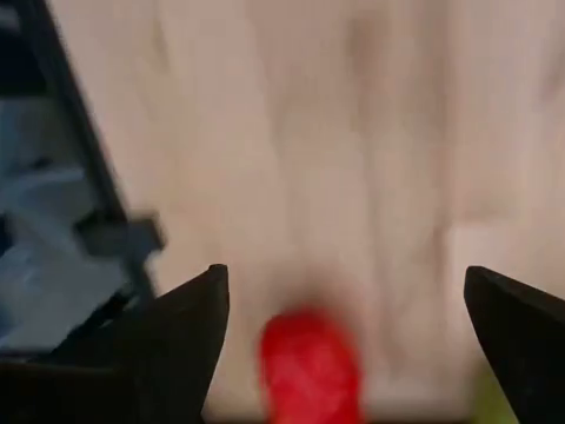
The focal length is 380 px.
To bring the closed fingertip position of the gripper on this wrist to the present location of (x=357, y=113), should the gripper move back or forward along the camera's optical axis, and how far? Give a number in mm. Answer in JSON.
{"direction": "forward", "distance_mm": 94}

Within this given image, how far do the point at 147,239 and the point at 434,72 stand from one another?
0.196 m

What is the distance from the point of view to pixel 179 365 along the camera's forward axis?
0.077 meters

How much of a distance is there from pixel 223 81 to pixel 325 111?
5.7 centimetres

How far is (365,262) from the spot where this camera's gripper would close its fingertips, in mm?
132

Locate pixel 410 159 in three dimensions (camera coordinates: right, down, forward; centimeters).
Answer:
(7.1, -2.9, 20.5)

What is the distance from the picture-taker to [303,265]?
0.245m

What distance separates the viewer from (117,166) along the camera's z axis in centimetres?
24.1

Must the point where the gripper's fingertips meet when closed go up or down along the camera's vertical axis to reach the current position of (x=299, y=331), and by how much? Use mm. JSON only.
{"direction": "down", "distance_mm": 56}

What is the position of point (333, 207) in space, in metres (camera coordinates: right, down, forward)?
(0.031, -0.002, 0.225)

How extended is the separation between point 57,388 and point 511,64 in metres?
0.212

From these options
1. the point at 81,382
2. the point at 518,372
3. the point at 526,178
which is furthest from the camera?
the point at 526,178

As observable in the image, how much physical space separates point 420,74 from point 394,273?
0.387 feet

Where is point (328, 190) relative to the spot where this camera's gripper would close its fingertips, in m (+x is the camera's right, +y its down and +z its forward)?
(0.007, -0.032, 0.114)

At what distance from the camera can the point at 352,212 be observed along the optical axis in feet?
0.736

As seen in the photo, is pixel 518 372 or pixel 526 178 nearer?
pixel 518 372

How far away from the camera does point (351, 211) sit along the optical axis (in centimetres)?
22.4

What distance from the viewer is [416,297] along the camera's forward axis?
23.8cm

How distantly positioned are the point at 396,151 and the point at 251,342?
169mm

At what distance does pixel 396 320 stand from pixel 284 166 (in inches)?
4.97

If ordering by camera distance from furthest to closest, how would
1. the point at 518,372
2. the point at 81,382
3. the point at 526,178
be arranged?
1. the point at 526,178
2. the point at 518,372
3. the point at 81,382

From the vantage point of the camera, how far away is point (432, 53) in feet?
0.600

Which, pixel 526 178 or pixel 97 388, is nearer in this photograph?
pixel 97 388

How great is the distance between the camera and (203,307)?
0.087 meters

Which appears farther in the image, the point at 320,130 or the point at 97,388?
the point at 320,130

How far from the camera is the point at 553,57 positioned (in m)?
0.172

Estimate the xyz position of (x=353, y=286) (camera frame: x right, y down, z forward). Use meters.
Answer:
(0.046, 0.048, 0.244)
